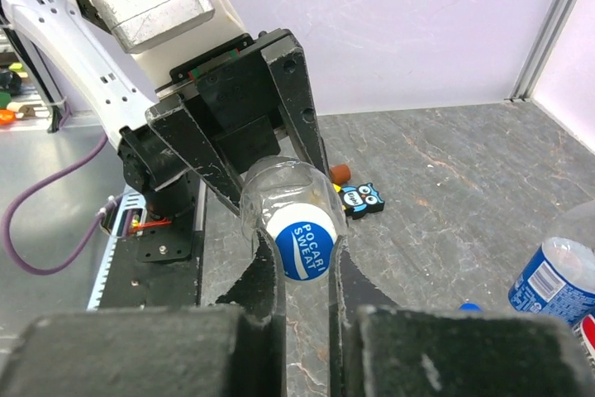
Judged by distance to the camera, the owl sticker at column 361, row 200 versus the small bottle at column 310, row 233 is farther.
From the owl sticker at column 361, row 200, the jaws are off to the left as seen in the photo.
